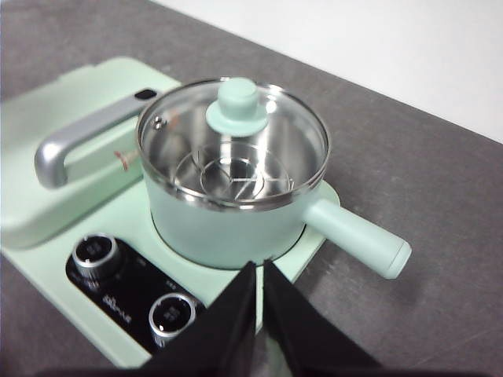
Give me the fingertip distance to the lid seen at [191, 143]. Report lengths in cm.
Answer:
About 21.6 cm
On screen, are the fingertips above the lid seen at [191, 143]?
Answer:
No
